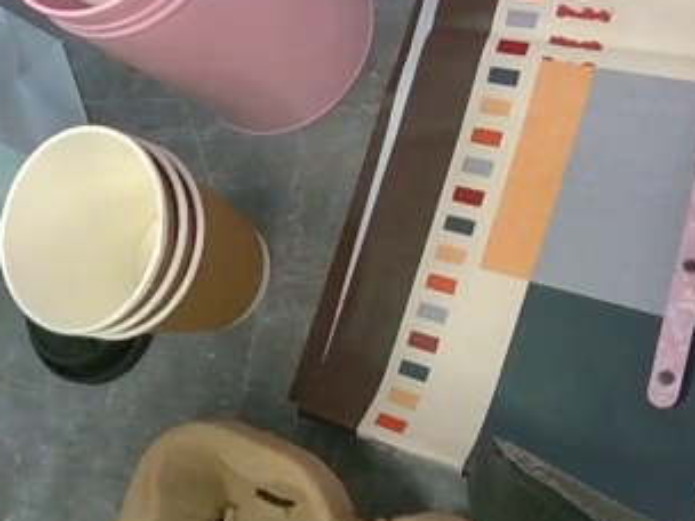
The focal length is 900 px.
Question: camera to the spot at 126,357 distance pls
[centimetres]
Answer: 48

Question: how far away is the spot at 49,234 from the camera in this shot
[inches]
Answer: 16

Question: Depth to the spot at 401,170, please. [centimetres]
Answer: 44

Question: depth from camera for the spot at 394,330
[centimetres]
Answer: 43

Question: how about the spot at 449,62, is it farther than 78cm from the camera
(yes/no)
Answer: No

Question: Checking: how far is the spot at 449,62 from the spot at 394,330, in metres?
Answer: 0.13

